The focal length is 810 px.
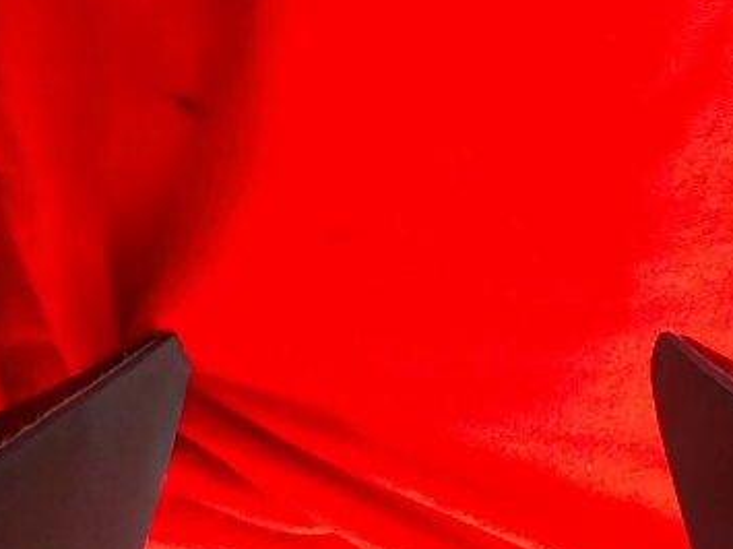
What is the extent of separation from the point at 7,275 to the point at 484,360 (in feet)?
0.308

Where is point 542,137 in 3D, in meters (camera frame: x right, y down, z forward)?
(0.032, -0.025, 0.147)

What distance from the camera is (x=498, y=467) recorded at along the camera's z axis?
0.184 meters

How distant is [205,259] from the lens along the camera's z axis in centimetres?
15.1

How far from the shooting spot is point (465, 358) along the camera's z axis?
170 mm

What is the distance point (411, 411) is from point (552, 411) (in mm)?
32

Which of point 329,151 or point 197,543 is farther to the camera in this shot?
point 197,543

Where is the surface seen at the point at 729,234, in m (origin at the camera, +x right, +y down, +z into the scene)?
(0.075, -0.008, 0.161)

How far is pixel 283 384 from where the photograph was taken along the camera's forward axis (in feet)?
0.547

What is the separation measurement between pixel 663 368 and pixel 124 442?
9.1cm

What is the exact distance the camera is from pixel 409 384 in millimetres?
171

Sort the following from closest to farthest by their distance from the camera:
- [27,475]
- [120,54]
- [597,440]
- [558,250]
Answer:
1. [27,475]
2. [120,54]
3. [558,250]
4. [597,440]

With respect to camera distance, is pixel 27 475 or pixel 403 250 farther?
pixel 403 250

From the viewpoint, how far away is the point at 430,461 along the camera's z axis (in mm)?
181

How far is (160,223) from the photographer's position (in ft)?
0.492

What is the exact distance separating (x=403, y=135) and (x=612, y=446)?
3.59 inches

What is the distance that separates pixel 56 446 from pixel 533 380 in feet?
0.336

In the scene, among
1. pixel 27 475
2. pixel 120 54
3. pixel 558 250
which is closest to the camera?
pixel 27 475

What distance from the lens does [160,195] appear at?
0.148 meters

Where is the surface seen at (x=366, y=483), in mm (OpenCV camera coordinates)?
(0, 47, 181)

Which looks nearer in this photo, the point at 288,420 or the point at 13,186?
the point at 13,186

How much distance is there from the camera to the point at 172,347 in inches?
5.81

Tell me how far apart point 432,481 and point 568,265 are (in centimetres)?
5.9
